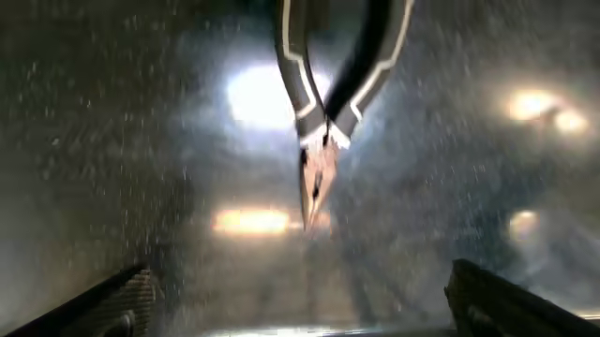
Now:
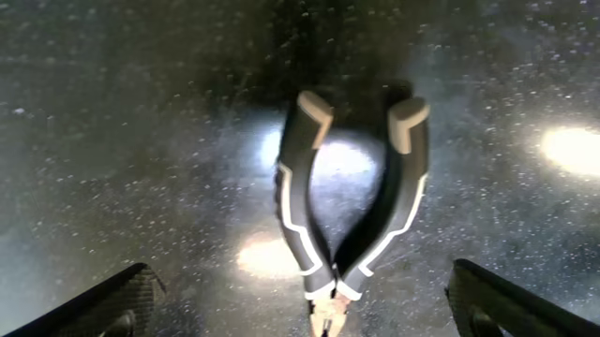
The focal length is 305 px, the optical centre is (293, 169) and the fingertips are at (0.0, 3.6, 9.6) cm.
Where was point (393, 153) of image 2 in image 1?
out of view
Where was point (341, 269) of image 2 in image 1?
[332, 115]
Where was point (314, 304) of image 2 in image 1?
[307, 155]
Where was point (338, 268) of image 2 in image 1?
[329, 116]
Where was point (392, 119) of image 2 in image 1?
out of view
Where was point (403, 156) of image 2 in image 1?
out of view
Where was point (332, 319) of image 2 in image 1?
[323, 174]
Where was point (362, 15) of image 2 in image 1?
out of view
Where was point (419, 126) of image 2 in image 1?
out of view
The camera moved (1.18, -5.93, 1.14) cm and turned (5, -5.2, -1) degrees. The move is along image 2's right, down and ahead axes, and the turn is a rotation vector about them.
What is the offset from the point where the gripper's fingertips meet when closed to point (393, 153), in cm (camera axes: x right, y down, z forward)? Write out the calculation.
In image 1: out of view, so can't triangulate
Depth by eye ≈ 11.4 cm
Right of the camera = (x - centre x) × depth / focal length = (393 - 293) × 11.4 / 305 = 3.7 cm
Down from the camera = (y - centre y) × depth / focal length = (153 - 169) × 11.4 / 305 = -0.6 cm
From the fingertips = (right, down, depth) - fingertips = (3.7, -0.6, 11.4) - (0.0, 3.6, 9.6) = (3.7, -4.2, 1.8) cm
Between the fingers? no
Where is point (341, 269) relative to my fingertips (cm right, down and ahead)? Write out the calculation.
In image 1: (332, 115)
Lens distortion: small
With the camera's turn undone = (332, 115) rotated by (-5, 5.2, 1) degrees = (361, 142)
Parallax in y = 142 - 269 = -127 px
Pixels from centre = 142 - 169 = -27 px
Depth = (focal length × move down - pixels from centre × move ahead) / parallax = (305 × (-5.93) - (-27) × 1.14) / (-127) = (-1808.65 - (-30.78)) / (-127) = -1777.87 / (-127) = 14.0 cm
Right of the camera = (x - centre x) × depth / focal length = (341 - 293) × 14.0 / 305 = 2.2 cm
Down from the camera = (y - centre y) × depth / focal length = (269 - 169) × 14.0 / 305 = 4.6 cm
From the fingertips = (right, down, depth) - fingertips = (2.2, 4.6, 14.0) - (0.0, 3.6, 9.6) = (2.2, 1.0, 4.4) cm
Between the fingers? no
